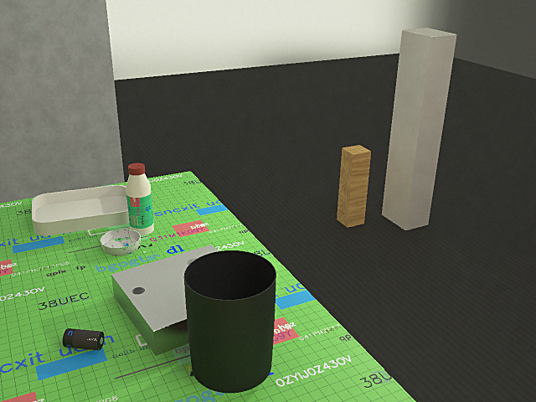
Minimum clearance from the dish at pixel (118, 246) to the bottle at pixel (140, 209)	0.015 meters
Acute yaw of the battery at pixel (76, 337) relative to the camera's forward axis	83 degrees
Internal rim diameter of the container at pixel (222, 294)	0.113 meters
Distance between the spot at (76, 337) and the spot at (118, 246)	0.281 meters
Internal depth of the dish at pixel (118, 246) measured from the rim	0.015 meters
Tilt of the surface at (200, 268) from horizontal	90 degrees
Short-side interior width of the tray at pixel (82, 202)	0.132 meters
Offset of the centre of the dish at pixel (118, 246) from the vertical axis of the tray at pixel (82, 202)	0.169 meters
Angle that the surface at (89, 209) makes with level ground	0 degrees
